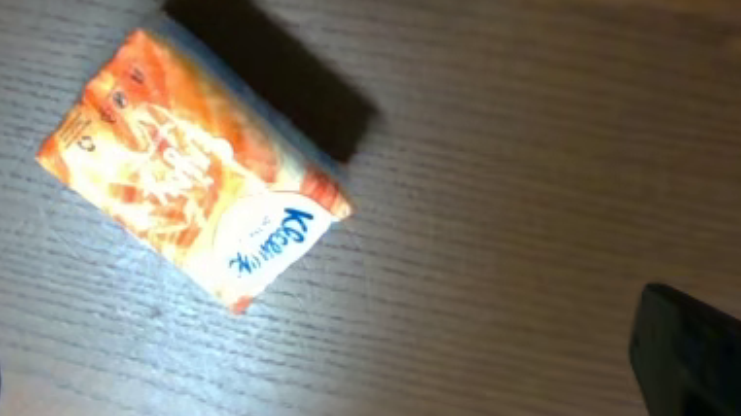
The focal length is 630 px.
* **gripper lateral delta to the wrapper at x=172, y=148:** 3.1 cm left
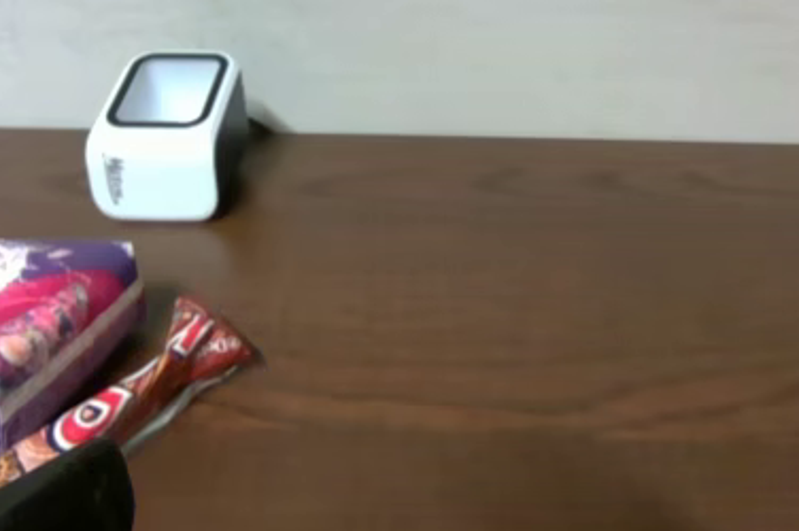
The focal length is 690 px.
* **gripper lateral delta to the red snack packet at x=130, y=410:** 14.4 cm left
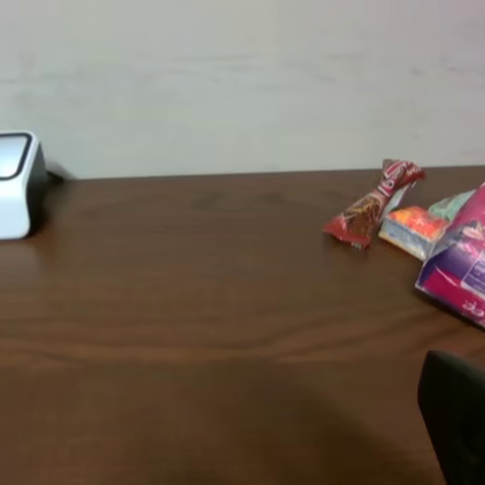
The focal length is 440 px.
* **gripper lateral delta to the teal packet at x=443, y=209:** 25.9 cm right
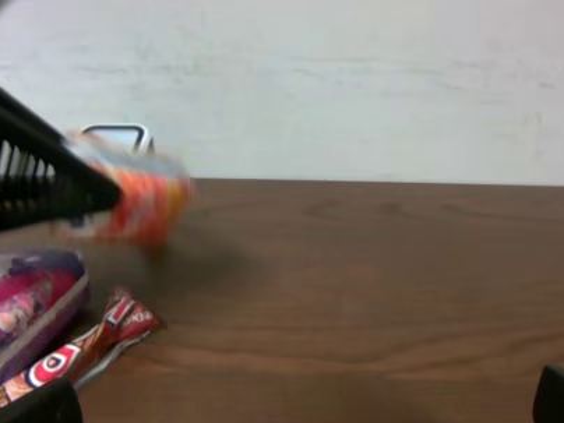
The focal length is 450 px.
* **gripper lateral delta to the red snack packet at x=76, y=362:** 14.5 cm left
